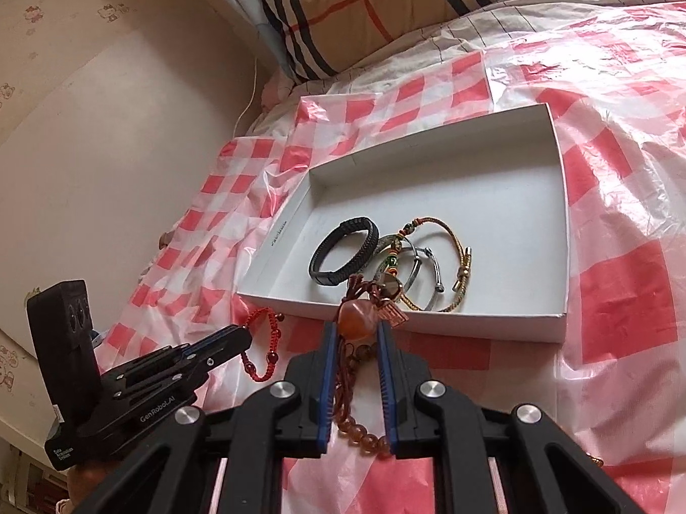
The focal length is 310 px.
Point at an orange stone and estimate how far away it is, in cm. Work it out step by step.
Position in the image: (356, 321)
Opposite edges: (337, 320), (379, 320)
Apparent span = 379 - 337 = 42 px
Real span: about 1.7 cm
Depth = focal length * real span / apparent span = 310 * 1.7 / 42 = 12.5 cm
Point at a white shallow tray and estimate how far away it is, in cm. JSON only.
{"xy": [488, 175], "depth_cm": 23.7}
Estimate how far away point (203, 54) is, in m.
0.876
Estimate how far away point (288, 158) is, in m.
0.544
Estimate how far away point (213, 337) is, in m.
0.207
